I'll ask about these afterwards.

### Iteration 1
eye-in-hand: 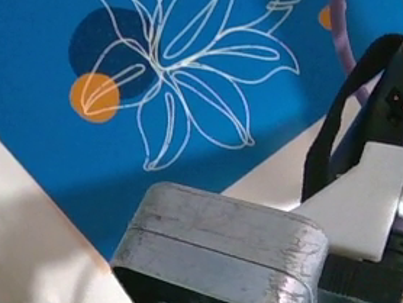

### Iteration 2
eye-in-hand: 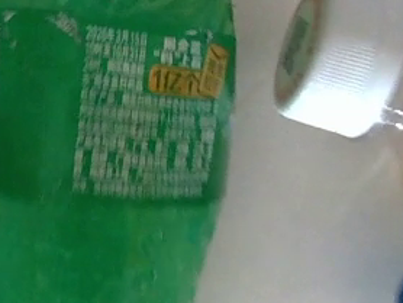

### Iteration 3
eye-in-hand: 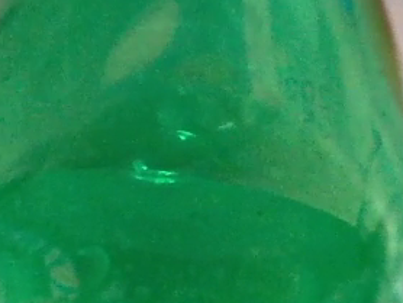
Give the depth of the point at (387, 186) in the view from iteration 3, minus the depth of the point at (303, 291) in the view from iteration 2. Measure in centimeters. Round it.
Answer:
-6 cm
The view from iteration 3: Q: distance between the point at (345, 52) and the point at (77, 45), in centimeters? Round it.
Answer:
~4 cm
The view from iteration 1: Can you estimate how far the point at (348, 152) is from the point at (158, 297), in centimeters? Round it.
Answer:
~10 cm
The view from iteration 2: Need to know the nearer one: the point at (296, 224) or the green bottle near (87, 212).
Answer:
The green bottle near (87, 212)
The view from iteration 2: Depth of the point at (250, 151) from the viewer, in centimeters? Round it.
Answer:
~16 cm
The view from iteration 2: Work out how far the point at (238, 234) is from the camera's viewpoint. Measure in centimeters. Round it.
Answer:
~16 cm
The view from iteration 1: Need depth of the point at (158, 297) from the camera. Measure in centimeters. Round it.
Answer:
~13 cm
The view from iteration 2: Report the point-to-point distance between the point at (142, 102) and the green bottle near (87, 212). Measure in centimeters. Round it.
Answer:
~2 cm
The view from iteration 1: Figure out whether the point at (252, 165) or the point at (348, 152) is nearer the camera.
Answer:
The point at (348, 152)
